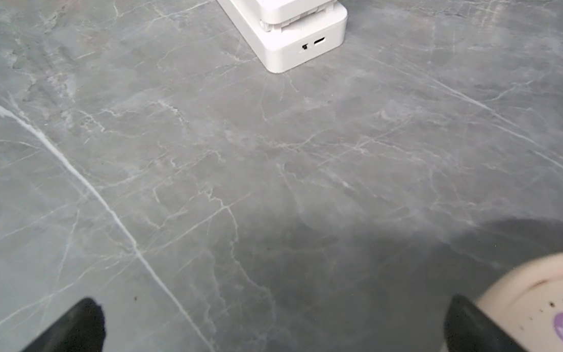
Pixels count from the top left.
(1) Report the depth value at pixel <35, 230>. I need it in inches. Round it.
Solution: Somewhere near 7 inches.
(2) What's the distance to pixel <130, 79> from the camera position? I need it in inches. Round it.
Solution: The camera is 9 inches from pixel <130, 79>.
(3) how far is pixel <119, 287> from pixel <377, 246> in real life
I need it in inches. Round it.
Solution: ~5 inches
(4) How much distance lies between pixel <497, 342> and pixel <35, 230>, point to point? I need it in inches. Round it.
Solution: Close to 8 inches.
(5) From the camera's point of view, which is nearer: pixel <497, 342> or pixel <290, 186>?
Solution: Pixel <497, 342> is nearer the lens.
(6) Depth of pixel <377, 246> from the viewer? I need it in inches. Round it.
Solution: Depth: 7 inches.
